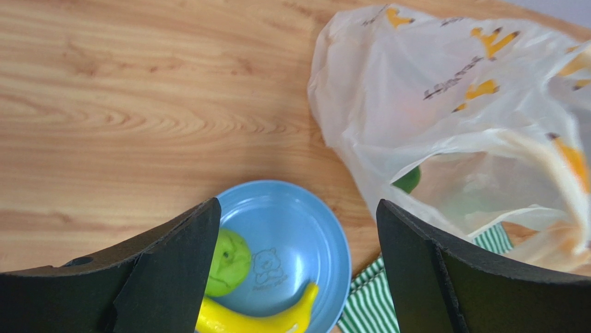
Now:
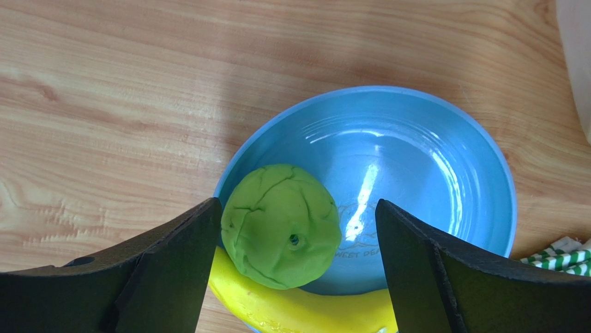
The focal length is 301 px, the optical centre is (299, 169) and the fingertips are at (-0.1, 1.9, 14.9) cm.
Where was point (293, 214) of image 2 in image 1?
[222, 240]
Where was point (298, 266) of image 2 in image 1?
[229, 268]
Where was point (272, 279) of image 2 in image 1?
[217, 279]
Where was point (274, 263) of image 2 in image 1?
[217, 269]
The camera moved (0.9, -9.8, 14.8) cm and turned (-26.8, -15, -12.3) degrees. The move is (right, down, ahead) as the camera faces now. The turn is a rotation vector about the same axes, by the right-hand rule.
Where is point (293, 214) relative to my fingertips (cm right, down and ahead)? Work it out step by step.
Match in image 1: (222, 240)
Lens distortion: small
With the camera's turn undone = (222, 240) rotated by (26.8, 15, 12.3) degrees = (305, 88)
Parallax in y = 88 - 214 = -126 px
Pixels from centre = 88 - 169 = -81 px
Depth = (focal length · move down - pixels from centre · move ahead) / parallax = (301 · (-9.8) - (-81) · 14.8) / (-126) = (-2949.8 - (-1198.8)) / (-126) = -1751 / (-126) = 13.9 cm
Right of the camera = (x - centre x) · depth / focal length = (293 - 299) · 13.9 / 301 = -0.3 cm
Down from the camera = (y - centre y) · depth / focal length = (214 - 169) · 13.9 / 301 = 2.1 cm
Offset = (right, down, depth) - fingertips = (-0.3, 2.1, 13.9) - (-0.1, 1.9, 14.9) = (-0.2, 0.2, -1.0) cm
Between the fingers? yes
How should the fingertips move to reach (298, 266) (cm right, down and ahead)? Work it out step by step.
Match in image 1: (229, 268)
Lens distortion: small
With the camera's turn undone = (229, 268) rotated by (26.8, 15, 12.3) degrees = (307, 115)
Parallax in y = 115 - 266 = -151 px
Pixels from centre = 115 - 169 = -54 px
Depth = (focal length · move down - pixels from centre · move ahead) / parallax = (301 · (-9.8) - (-54) · 14.8) / (-151) = (-2949.8 - (-799.2)) / (-151) = -2150.6 / (-151) = 14.2 cm
Right of the camera = (x - centre x) · depth / focal length = (298 - 299) · 14.2 / 301 = 0.0 cm
Down from the camera = (y - centre y) · depth / focal length = (266 - 169) · 14.2 / 301 = 4.6 cm
Offset = (right, down, depth) - fingertips = (0.0, 4.6, 14.2) - (-0.1, 1.9, 14.9) = (0.1, 2.7, -0.7) cm
Between the fingers? maybe
